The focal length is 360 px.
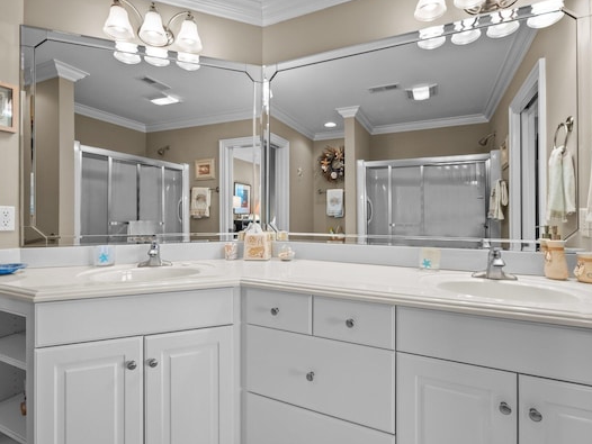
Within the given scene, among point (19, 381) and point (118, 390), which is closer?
point (118, 390)

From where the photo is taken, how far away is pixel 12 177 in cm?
169

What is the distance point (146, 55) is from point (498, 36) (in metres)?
1.77

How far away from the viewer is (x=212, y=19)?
2168 mm

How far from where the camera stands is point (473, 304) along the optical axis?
40.7 inches

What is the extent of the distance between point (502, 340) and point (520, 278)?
57 cm

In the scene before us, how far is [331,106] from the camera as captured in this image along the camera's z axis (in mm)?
2012

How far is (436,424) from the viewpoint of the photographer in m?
1.12

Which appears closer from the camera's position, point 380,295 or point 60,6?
point 380,295

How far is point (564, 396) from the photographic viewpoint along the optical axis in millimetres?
951

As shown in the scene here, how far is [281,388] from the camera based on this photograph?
140 centimetres

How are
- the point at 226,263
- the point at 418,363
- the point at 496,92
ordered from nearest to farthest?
the point at 418,363 < the point at 496,92 < the point at 226,263

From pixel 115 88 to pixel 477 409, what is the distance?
2.16m

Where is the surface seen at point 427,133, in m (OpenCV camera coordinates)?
(0.65, -0.44, 1.76)

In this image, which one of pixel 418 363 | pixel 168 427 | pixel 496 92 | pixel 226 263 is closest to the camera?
pixel 418 363

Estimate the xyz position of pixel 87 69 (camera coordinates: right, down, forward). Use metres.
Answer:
(-1.08, -0.79, 1.85)

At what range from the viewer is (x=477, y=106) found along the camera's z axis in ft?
5.45

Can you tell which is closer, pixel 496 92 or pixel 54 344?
pixel 54 344

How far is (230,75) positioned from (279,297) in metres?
1.46

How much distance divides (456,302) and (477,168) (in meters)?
0.87

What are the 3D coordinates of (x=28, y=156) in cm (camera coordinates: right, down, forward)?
(-129, -32, 173)

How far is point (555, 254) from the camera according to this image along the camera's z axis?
4.62 feet

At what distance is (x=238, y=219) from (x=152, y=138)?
2.21ft
